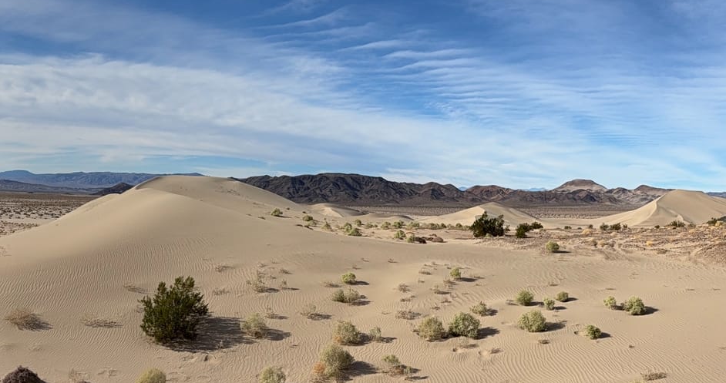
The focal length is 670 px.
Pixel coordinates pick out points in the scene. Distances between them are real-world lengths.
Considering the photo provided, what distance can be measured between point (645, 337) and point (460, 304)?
5.42 metres

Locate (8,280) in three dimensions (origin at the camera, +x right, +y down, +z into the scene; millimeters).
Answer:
(-11865, 2980, 20899)

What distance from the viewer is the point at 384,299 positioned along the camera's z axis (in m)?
21.8

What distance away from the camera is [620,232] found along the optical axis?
3400 centimetres

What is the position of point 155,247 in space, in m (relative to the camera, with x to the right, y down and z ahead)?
(-8.45, 2.31, 25.98)

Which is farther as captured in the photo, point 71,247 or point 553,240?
point 553,240

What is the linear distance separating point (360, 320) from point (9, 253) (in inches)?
562

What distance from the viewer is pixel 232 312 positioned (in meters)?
20.5

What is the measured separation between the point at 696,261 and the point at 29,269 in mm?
24306

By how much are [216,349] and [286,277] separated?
21.0 ft

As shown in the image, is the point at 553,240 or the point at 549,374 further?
the point at 553,240

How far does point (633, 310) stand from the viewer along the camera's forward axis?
767 inches

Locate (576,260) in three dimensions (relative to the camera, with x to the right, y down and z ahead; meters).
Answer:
(7.86, 2.68, 26.05)

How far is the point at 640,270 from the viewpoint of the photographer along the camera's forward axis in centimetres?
2485

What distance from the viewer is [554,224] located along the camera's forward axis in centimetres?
7792

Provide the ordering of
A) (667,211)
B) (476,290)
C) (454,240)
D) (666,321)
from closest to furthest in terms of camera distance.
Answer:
(666,321), (476,290), (454,240), (667,211)

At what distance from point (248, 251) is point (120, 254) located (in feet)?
16.6

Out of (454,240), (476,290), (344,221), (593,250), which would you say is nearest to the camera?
(476,290)

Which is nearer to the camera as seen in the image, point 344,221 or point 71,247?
point 71,247

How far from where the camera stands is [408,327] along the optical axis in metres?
19.0

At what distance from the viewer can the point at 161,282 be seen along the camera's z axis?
21003mm

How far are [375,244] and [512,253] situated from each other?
225 inches

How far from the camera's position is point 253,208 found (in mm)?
58250
